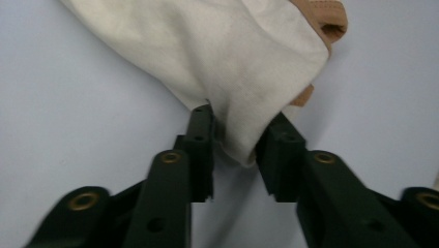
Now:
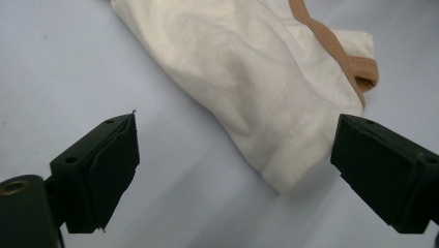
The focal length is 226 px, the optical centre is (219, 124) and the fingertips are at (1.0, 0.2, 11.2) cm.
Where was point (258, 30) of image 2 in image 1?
out of view
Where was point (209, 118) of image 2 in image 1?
[158, 86]
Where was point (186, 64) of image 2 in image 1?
[124, 29]
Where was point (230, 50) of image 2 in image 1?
[165, 1]
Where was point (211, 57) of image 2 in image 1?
[147, 14]
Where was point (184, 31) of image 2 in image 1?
out of view
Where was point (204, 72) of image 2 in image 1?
[143, 34]
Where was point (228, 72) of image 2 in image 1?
[168, 28]
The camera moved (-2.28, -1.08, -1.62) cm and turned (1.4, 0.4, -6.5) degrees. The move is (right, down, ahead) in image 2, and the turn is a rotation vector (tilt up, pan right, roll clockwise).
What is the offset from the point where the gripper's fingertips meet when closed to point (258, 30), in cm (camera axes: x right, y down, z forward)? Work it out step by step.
In image 1: out of view, so can't triangulate
Depth by eye ≈ 12.4 cm
Right of the camera = (x - centre x) * depth / focal length = (258 - 219) * 12.4 / 226 = 2.1 cm
Down from the camera = (y - centre y) * depth / focal length = (30 - 124) * 12.4 / 226 = -5.2 cm
Offset = (right, down, depth) - fingertips = (2.1, -5.2, 12.4) - (1.0, 0.2, 11.2) = (1.1, -5.4, 1.2) cm
Between the fingers? no
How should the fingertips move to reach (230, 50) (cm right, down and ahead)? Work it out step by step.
In image 1: (165, 1)
Lens distortion: small
Corrected for the turn = (165, 1) rotated by (-1.4, -0.4, 6.5) degrees = (178, 3)
Shift in x = 178 - 230 = -52 px
Pixels from centre = 178 - 219 = -41 px
Depth = (focal length * move right - pixels from centre * move ahead) / shift = (226 * (-2.28) - (-41) * (-1.62)) / (-52) = (-515.28 - 66.42) / (-52) = -581.7 / (-52) = 11.2 cm
Right of the camera = (x - centre x) * depth / focal length = (230 - 219) * 11.2 / 226 = 0.5 cm
Down from the camera = (y - centre y) * depth / focal length = (50 - 124) * 11.2 / 226 = -3.7 cm
Offset = (right, down, depth) - fingertips = (0.5, -3.7, 11.2) - (1.0, 0.2, 11.2) = (-0.5, -3.9, 0.0) cm
Between the fingers? no
